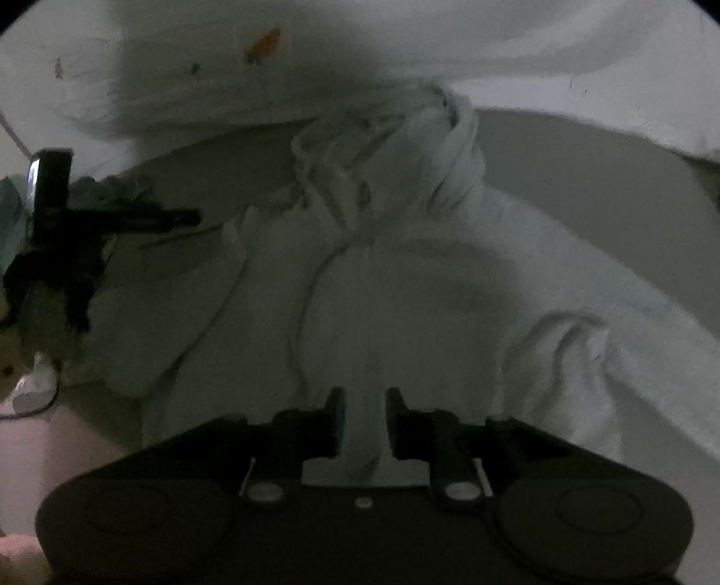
The direct distance between the pale grey fleece hoodie located at (405, 288) and the spot at pixel (203, 321) works out to 0.175 meters.
The spot at pixel (521, 298) and the spot at pixel (416, 32) are 0.353 meters apart.
The spot at pixel (521, 298) appears at a camera distance of 0.229 meters.
Comparing how far the spot at pixel (416, 32) and the spot at pixel (225, 315) are from the camera, the farther is the spot at pixel (416, 32).
In this image, the depth of the pale grey fleece hoodie located at (405, 288) is roughly 0.257 meters.
